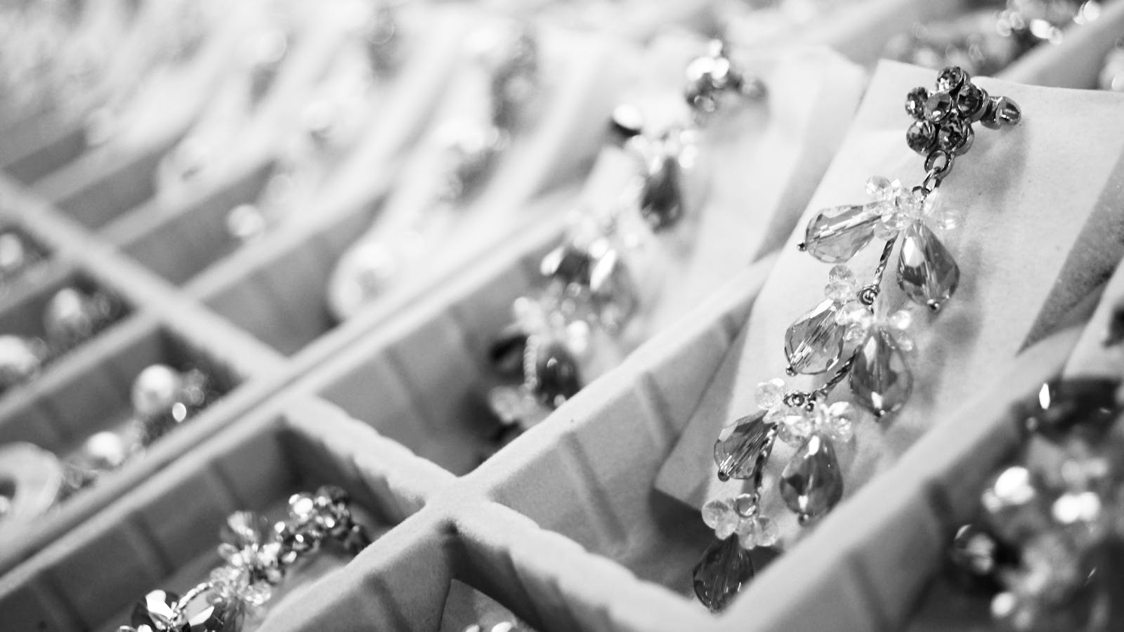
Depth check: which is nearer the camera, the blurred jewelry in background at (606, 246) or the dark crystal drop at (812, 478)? The dark crystal drop is closest.
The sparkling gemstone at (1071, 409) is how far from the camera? Roughly 16.6 centimetres from the viewpoint.
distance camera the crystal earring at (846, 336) That's 18.8 centimetres.
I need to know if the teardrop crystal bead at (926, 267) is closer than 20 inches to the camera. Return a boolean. True
